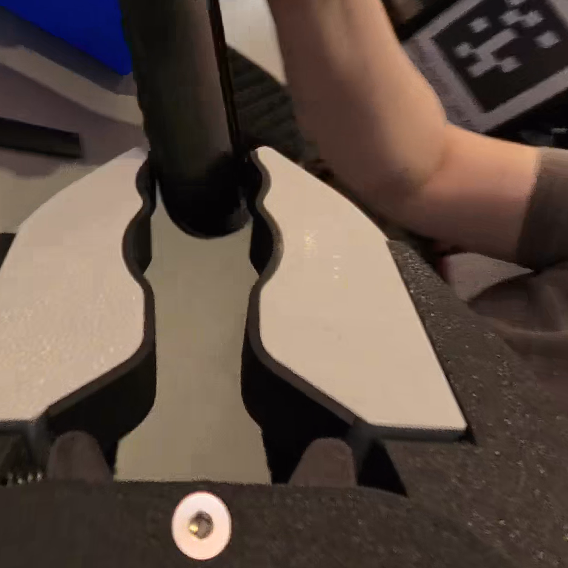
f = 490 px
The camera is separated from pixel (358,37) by 10.9 in.
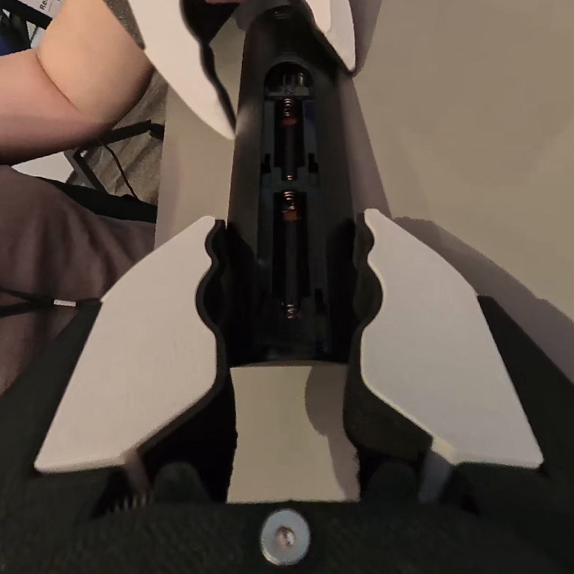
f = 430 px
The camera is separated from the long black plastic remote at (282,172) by 5.3 in.
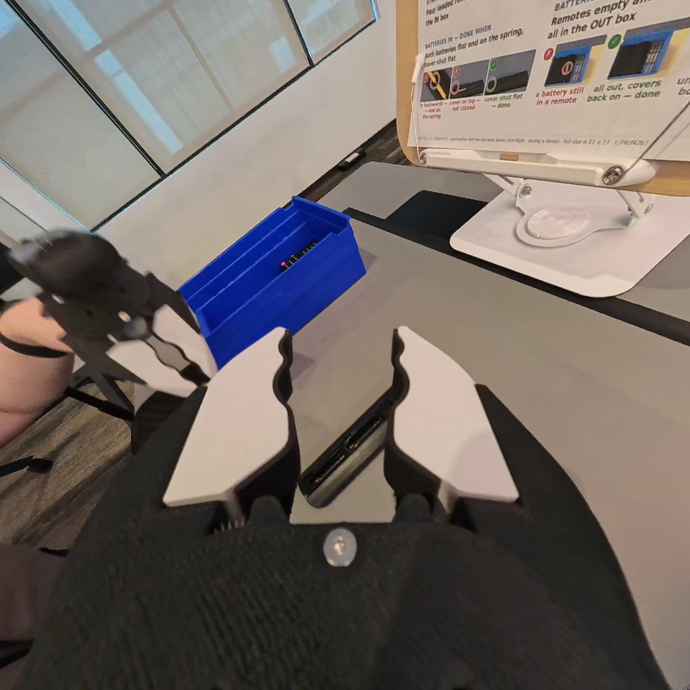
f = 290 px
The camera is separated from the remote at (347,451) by 11.6 in.
